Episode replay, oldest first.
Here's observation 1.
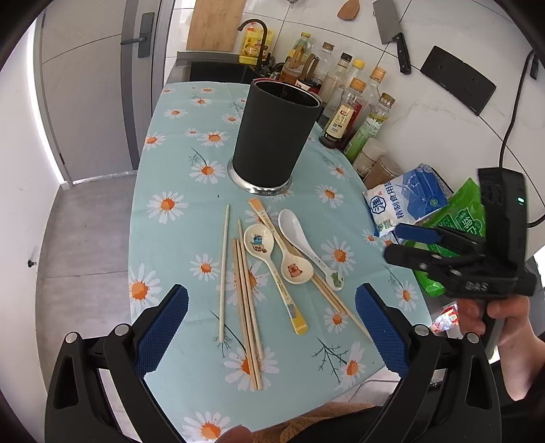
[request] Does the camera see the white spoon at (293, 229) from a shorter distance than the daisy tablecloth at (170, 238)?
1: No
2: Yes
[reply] 1
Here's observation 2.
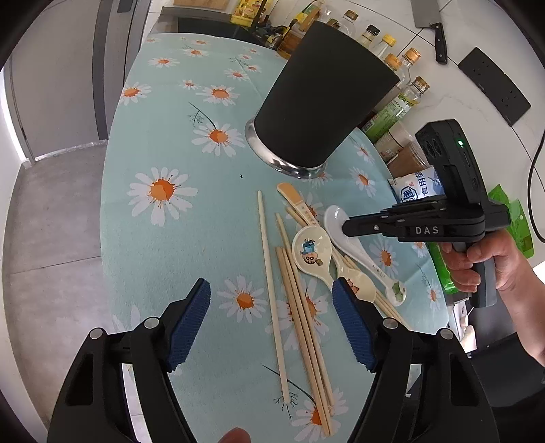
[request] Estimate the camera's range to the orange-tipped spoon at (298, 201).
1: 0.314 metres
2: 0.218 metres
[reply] 2
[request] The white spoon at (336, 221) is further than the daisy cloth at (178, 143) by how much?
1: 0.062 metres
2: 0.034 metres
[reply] 2
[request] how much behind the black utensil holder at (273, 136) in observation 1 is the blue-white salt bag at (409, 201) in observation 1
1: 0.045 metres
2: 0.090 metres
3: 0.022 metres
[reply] 2
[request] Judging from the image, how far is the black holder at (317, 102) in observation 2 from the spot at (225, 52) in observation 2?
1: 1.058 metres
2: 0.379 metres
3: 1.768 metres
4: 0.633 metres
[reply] 2
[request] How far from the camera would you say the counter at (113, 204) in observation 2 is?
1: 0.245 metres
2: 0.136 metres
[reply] 2
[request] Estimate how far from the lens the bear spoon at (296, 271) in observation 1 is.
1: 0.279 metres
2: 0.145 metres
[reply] 1
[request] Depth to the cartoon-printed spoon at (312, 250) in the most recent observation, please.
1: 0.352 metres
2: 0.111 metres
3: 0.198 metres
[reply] 3
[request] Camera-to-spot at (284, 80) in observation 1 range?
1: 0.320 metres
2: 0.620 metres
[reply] 2
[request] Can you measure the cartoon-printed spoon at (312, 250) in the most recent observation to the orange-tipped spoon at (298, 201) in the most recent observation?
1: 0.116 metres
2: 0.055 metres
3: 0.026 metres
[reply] 2
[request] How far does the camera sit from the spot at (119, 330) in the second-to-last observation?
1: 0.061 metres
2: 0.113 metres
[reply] 1
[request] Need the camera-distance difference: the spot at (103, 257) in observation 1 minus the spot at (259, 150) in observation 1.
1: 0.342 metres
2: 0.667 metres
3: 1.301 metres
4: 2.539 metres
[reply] 2
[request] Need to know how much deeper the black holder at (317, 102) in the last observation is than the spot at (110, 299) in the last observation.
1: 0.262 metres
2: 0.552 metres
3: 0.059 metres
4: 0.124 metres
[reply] 3
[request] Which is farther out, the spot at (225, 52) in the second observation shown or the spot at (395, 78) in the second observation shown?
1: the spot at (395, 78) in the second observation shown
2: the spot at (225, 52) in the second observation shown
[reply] 2
